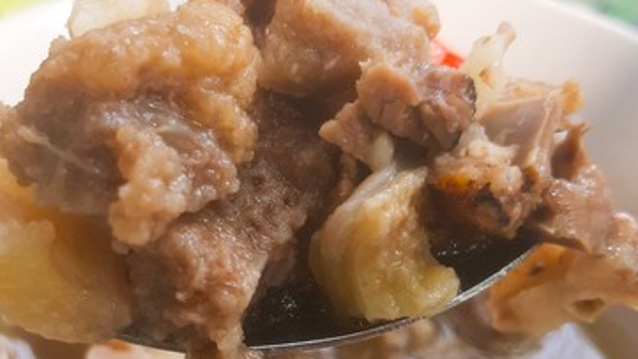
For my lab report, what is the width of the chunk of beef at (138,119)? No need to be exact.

3 cm.

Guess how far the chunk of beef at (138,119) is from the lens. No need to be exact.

16 cm.

